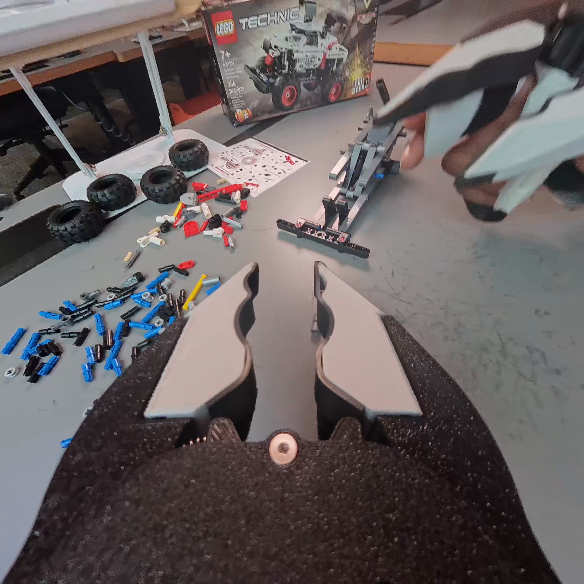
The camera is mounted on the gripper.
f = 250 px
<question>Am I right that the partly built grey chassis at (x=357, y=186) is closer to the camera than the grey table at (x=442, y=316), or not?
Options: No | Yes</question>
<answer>No</answer>
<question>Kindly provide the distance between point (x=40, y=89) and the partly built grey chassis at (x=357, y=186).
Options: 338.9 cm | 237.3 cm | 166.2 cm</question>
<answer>166.2 cm</answer>
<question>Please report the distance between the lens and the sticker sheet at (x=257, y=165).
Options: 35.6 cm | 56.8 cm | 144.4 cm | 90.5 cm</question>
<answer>35.6 cm</answer>
